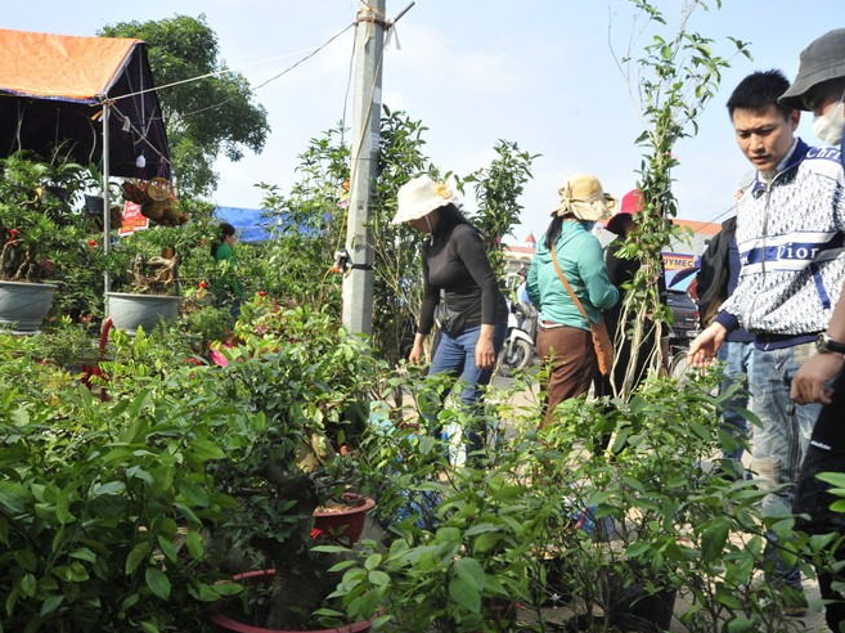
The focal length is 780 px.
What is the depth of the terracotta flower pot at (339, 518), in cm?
325.0
